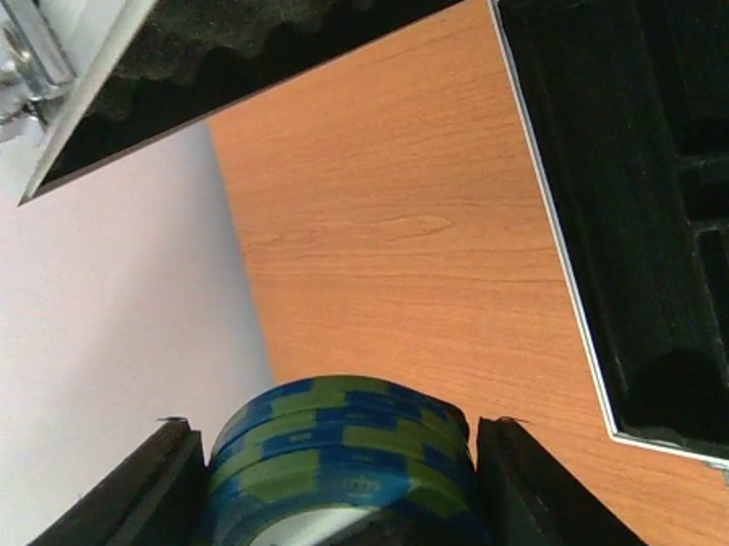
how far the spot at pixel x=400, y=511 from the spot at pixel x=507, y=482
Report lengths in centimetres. 1.3 cm or so.
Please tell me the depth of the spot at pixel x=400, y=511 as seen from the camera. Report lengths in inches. The camera is 3.0 in from the spot at pixel x=400, y=511.
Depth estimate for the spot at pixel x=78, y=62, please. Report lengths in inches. 2.5 in.
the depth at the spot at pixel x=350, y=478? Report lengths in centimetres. Around 7.5 cm.
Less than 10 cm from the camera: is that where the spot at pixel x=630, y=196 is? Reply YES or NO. NO
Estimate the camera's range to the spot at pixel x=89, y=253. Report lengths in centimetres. I'd say 61.1 cm.
